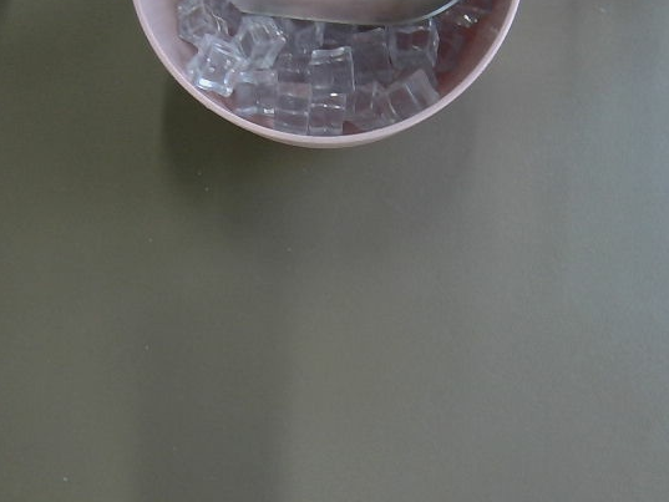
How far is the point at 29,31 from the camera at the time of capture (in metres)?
0.381

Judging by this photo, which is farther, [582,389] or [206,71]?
[582,389]

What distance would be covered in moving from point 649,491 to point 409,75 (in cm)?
29.2

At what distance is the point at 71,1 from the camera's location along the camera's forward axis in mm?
383

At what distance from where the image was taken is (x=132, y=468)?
36.1 centimetres

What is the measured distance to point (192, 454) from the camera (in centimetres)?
36.2

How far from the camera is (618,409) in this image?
366mm

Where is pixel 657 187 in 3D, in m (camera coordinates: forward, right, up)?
(0.376, 0.207, 0.041)

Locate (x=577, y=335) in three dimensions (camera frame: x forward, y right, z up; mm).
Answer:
(369, 153, -53)

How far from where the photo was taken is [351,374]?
36.6 cm

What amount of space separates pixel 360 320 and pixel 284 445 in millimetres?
91

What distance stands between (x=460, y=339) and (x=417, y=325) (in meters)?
0.028

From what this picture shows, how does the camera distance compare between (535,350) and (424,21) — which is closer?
(424,21)

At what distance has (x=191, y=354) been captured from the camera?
36.6cm

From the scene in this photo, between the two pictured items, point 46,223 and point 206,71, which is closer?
point 206,71

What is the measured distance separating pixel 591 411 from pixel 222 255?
0.825 ft

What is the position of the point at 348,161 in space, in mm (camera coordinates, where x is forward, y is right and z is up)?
(377, 9, 59)

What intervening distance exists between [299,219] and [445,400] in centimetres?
14.7

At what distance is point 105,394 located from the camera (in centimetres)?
36.4

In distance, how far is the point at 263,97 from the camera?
32.4 cm

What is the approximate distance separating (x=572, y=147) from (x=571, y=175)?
1.8cm
